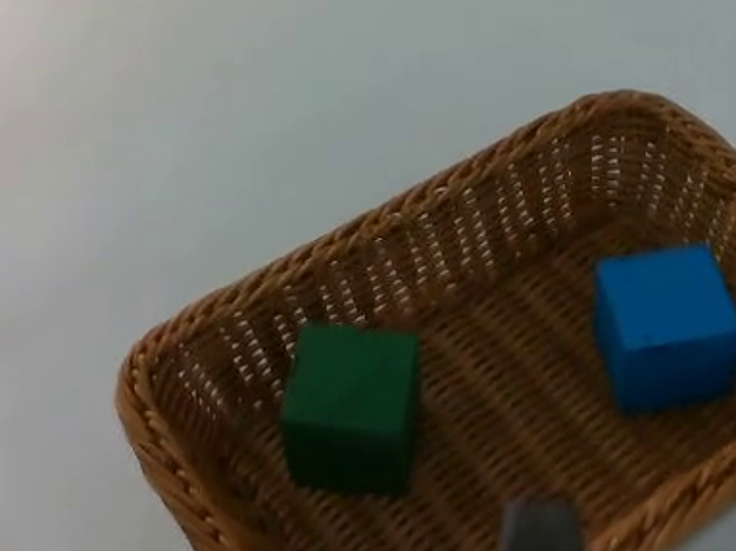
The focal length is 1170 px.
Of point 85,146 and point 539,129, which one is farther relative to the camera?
point 85,146

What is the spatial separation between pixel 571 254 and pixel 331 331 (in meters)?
0.146

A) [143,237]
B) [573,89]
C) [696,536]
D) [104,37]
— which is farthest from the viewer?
[104,37]

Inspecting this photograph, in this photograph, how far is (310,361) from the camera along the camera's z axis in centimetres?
47.5

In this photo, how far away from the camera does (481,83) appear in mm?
661

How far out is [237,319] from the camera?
1.646ft

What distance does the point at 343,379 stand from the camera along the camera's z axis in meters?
0.469

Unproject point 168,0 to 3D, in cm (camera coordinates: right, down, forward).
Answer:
(-12.1, -16.8, 72.5)

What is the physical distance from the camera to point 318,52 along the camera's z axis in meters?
0.686

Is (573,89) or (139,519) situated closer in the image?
(139,519)

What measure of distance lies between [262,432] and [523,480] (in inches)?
4.56

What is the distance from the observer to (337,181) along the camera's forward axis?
0.622m

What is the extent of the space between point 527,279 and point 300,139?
0.525 feet

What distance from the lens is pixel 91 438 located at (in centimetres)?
53.6

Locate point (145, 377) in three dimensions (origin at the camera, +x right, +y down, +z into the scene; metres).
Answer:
(-0.088, 0.041, 0.475)

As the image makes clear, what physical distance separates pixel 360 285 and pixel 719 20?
0.998ft

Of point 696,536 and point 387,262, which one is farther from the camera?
point 387,262

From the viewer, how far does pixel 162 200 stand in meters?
0.622

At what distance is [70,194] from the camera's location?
630 millimetres

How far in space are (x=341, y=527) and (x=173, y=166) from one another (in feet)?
0.787

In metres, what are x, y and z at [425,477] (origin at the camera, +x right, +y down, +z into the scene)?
(0.025, 0.086, 0.499)

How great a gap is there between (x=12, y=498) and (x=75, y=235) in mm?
148

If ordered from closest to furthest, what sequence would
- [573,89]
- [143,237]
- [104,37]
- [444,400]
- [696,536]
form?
[696,536]
[444,400]
[143,237]
[573,89]
[104,37]
